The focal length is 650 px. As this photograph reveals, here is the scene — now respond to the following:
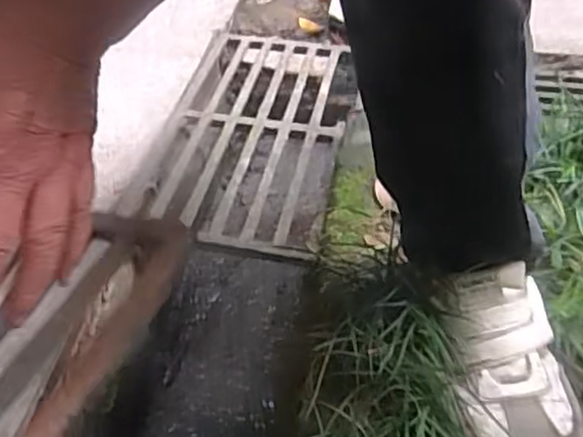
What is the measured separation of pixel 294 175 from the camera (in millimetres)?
847

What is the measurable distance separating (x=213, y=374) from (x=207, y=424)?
7.1 cm

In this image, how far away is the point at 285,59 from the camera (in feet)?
3.553

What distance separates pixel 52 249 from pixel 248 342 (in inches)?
24.83

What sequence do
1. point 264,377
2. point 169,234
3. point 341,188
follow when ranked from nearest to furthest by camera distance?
point 169,234 < point 341,188 < point 264,377

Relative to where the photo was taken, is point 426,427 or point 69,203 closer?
point 69,203

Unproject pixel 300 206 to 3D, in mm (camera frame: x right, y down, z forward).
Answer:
(11, -15, 811)

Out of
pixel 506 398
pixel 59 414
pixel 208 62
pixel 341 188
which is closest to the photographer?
pixel 59 414

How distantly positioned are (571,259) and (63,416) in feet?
1.613

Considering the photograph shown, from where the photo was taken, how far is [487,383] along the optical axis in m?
0.505

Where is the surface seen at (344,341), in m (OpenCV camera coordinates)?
(0.043, 0.100, 0.533)

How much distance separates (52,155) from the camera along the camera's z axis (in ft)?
0.900

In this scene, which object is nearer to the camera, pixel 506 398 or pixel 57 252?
pixel 57 252

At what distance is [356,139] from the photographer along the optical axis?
80.5 centimetres

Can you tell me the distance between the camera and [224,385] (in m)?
0.848

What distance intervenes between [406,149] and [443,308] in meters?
0.147

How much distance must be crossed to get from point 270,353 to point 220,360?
68 millimetres

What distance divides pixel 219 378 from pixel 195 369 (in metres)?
0.036

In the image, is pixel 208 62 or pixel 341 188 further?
pixel 208 62

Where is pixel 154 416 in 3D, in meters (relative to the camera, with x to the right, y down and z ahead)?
(-0.171, 0.247, 0.814)

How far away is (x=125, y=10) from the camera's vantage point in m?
0.270

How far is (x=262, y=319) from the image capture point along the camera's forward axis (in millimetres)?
916

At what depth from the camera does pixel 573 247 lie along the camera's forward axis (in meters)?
0.635
